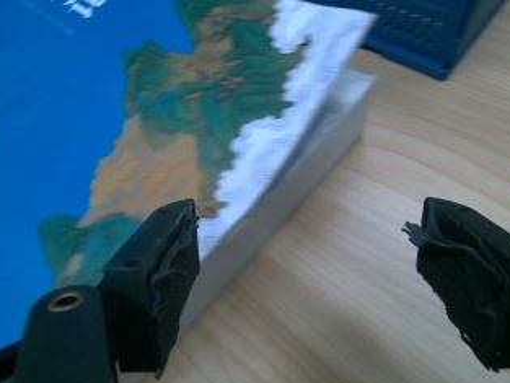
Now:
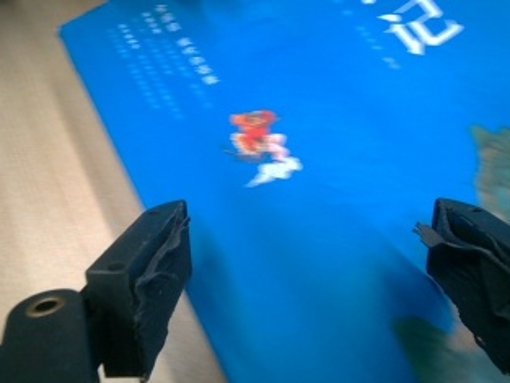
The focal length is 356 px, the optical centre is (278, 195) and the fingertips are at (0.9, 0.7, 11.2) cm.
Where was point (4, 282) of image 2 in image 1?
out of view
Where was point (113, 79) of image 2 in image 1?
out of view
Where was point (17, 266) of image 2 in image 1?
out of view
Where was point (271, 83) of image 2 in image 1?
out of view
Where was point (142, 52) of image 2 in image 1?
out of view
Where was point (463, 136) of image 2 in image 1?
[116, 63]
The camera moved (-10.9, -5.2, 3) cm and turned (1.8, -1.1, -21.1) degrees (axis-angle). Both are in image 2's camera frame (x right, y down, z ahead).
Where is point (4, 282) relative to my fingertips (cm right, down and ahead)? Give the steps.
Same point in image 1: out of view, so can't triangulate
Depth: about 12.5 cm
Right of the camera = (x - centre x) * depth / focal length = (4 - 278) * 12.5 / 356 = -9.6 cm
Down from the camera = (y - centre y) * depth / focal length = (282 - 195) * 12.5 / 356 = 3.1 cm
Offset = (right, down, depth) - fingertips = (-9.6, 3.1, 12.5) - (0.9, 0.7, 11.2) = (-10.5, 2.4, 1.3) cm
Between the fingers? no
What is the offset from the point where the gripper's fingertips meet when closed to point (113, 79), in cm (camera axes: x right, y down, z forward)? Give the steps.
Same point in image 1: out of view, so can't triangulate
Depth: about 14.0 cm
Right of the camera = (x - centre x) * depth / focal length = (113 - 278) * 14.0 / 356 = -6.5 cm
Down from the camera = (y - centre y) * depth / focal length = (79 - 195) * 14.0 / 356 = -4.6 cm
Offset = (right, down, depth) - fingertips = (-6.5, -4.6, 14.0) - (0.9, 0.7, 11.2) = (-7.4, -5.3, 2.8) cm
Between the fingers? no
